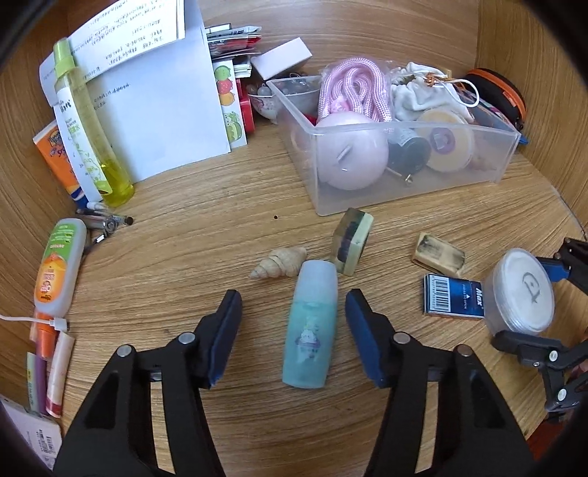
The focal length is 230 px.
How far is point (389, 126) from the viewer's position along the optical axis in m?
0.117

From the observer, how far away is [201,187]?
20.8 centimetres

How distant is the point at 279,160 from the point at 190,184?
3.78 inches

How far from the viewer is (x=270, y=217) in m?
0.175

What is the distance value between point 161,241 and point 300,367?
14.7 cm

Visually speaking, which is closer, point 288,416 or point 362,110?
point 288,416

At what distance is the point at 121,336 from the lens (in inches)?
4.46

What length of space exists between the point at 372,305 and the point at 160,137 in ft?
0.869

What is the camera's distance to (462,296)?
0.368 feet

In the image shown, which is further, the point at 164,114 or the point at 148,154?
the point at 148,154

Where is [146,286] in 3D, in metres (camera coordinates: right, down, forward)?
(-0.109, 0.036, 0.139)

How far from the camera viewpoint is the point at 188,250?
0.159 m

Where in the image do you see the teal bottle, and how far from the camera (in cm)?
(311, 326), 10.6 cm

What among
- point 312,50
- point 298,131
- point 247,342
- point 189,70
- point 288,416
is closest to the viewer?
point 288,416

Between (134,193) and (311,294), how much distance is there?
23.8cm

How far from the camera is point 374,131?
0.118 metres

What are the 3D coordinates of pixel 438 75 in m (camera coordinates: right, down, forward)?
(0.145, -0.164, 0.148)

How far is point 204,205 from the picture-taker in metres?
0.190
